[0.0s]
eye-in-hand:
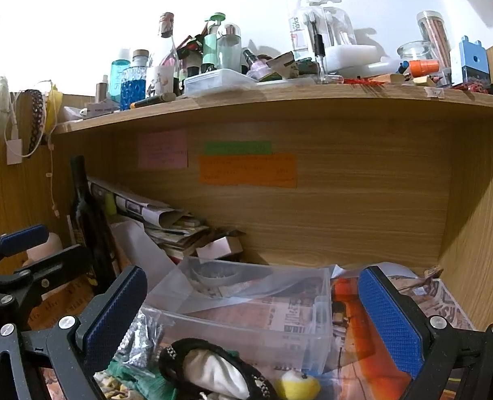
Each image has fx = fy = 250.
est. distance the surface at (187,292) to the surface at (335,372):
30 centimetres
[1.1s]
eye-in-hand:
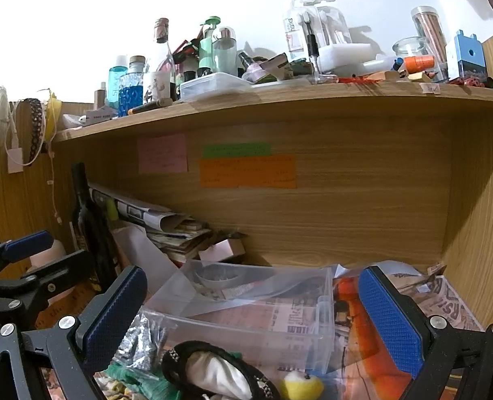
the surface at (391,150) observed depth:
39 centimetres
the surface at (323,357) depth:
25 centimetres
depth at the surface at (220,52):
36 centimetres
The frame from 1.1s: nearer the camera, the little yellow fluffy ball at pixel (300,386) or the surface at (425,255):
the little yellow fluffy ball at pixel (300,386)
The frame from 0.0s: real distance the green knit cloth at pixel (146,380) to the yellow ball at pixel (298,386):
17 centimetres
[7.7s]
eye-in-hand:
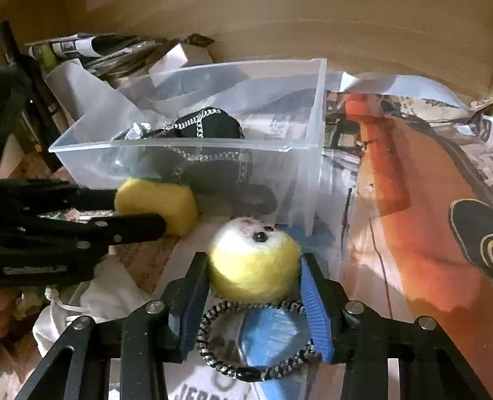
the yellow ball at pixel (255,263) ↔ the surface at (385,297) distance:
8 centimetres
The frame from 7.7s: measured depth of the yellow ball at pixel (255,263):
11 centimetres
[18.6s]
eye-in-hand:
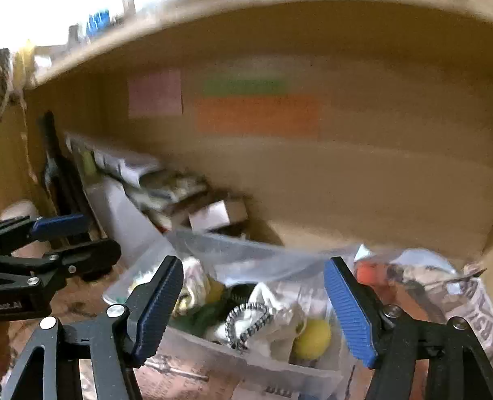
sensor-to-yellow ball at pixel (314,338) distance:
22 centimetres
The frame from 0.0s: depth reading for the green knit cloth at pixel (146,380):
21 centimetres
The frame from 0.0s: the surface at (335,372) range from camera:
26 centimetres
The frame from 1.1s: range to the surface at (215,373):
21 centimetres
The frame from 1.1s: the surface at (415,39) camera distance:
25 centimetres
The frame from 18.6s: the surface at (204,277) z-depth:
25 centimetres
